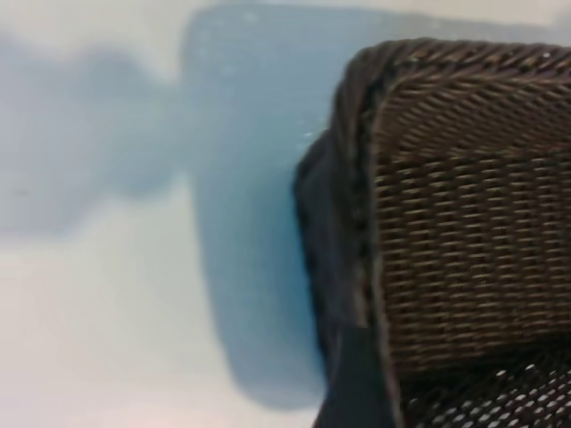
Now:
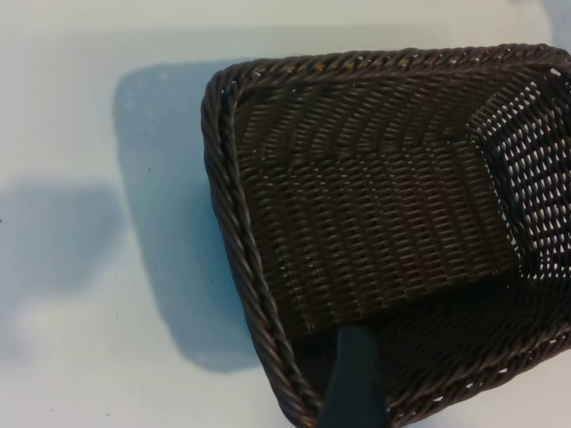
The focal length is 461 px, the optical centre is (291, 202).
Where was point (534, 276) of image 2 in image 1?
out of view
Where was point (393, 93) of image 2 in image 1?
moved
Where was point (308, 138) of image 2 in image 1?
moved
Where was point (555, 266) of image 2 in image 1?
out of view
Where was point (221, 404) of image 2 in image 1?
out of view
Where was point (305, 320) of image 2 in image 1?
moved
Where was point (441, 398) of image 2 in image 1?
out of view
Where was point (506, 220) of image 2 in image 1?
out of view
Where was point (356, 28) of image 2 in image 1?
out of view
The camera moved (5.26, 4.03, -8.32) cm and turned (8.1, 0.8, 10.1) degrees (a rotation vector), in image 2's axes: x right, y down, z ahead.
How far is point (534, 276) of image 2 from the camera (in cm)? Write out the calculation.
In image 1: out of view, so can't triangulate
Depth ~ 14.4 cm
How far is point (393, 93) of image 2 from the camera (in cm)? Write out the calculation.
In image 1: it moved, so can't triangulate
Depth ~ 12.1 cm
